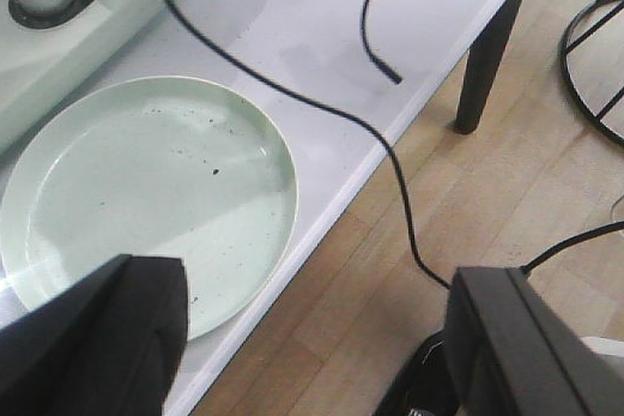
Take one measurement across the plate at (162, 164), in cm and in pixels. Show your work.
Real span ≈ 18.3 cm
Edges: (11, 175), (293, 227)
Apparent span = √((293 - 11)² + (227 - 175)²) = 287 px
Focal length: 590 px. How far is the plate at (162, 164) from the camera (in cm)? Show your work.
Distance = focal length × real span / apparent span = 590 × 18.3 / 287 = 37.6 cm
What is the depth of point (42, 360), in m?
0.08
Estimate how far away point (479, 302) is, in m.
0.10
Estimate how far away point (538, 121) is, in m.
1.29
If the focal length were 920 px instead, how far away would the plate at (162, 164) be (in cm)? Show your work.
Distance = focal length × real span / apparent span = 920 × 18.3 / 287 = 58.7 cm
